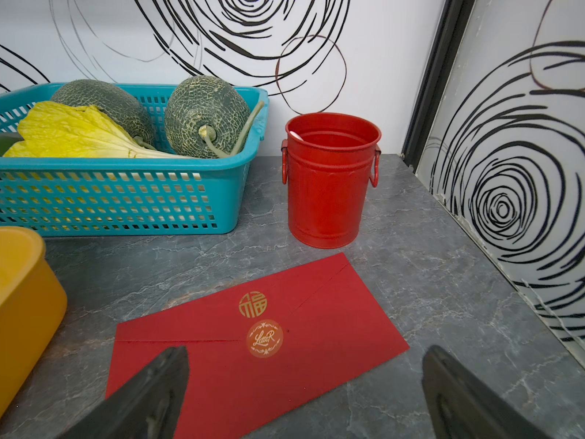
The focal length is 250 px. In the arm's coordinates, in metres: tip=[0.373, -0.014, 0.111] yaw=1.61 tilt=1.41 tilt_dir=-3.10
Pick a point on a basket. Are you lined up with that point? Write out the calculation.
Basket: pixel (111, 205)
Where the gripper would land if lowered vertically: below the image
Error right in the image ≈ -0.196 m
Error up in the image ≈ 0.158 m
Image right, in the arm's axes = (cos(yaw), sin(yaw)) = (cos(1.61), sin(1.61)) = (-0.039, 0.999)
Image up, in the arm's axes = (-sin(yaw), cos(yaw)) = (-0.999, -0.039)
Move = error right * image right + error up * image up = -0.196 * (-0.039, 0.999) + 0.158 * (-0.999, -0.039) = (-0.150, -0.202) m
Goal = tip + move = (0.373, -0.014) + (-0.150, -0.202) = (0.223, -0.216) m
Length of the move = sqrt((-0.150)^2 + (-0.202)^2) = 0.252 m
Lined up (within 0.02 m)? 0.252 >= 0.02, so no
